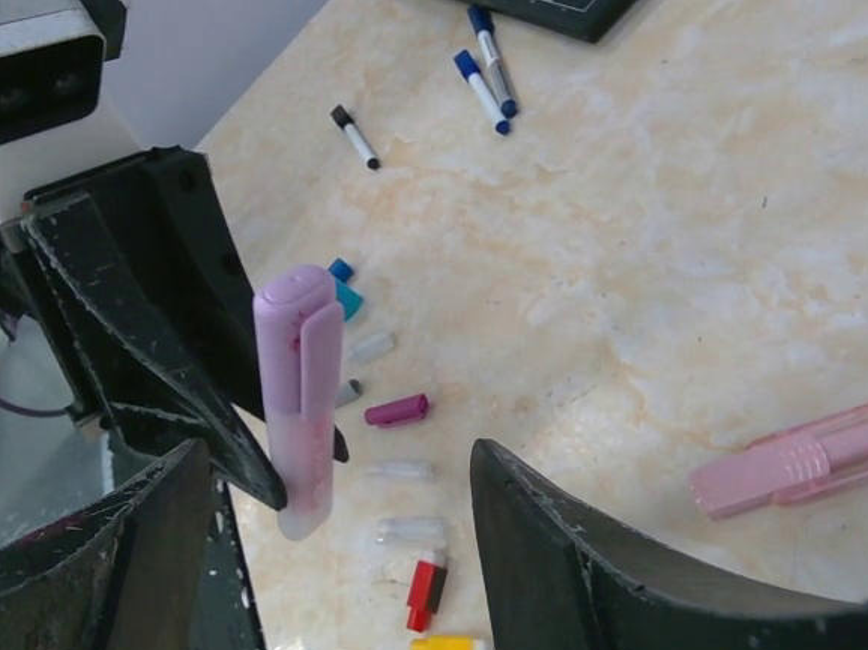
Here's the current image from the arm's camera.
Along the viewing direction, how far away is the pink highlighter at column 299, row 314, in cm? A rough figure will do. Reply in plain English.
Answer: I'd say 17 cm.
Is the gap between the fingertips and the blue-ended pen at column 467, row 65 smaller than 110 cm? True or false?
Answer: true
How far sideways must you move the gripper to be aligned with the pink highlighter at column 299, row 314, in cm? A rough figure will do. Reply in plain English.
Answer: About 1 cm to the left, I think.
